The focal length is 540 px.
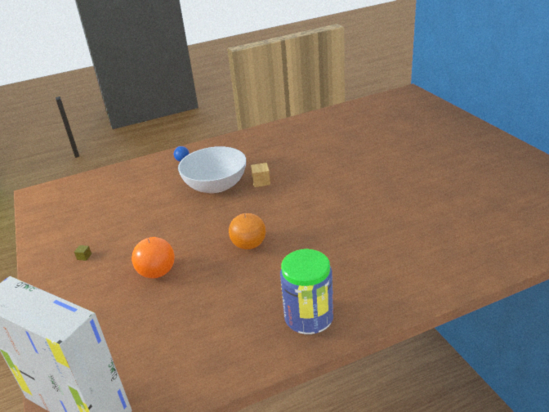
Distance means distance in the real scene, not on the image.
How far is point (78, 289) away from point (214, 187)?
1.268ft

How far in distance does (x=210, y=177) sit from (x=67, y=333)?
2.468 feet

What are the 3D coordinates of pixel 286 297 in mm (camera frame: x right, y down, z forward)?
(20, 153, 904)

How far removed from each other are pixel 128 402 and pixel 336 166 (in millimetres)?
800

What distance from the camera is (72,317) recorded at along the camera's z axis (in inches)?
27.93

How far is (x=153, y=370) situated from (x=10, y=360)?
220mm

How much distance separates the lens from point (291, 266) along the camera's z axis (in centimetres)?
89.2

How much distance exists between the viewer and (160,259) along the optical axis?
104.9 centimetres

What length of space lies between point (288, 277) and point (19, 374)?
0.443m

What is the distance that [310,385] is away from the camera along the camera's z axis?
1963mm

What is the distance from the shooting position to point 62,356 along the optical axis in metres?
0.686

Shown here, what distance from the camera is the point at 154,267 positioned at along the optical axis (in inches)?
41.21

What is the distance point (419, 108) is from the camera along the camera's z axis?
1.637 metres

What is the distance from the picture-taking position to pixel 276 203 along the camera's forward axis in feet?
4.194

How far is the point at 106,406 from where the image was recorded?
77.9cm

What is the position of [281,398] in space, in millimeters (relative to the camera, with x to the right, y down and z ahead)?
(25, 689, 1927)

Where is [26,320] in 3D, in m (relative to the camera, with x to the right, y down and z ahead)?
(-0.331, 0.152, 0.713)

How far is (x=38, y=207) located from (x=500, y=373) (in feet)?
5.050
